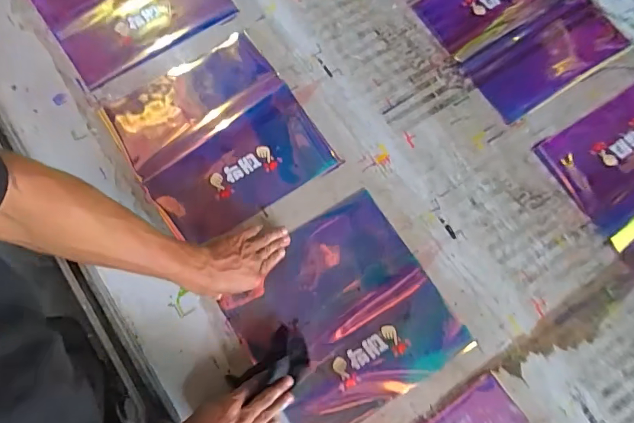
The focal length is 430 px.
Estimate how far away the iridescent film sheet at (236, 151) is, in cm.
73.1
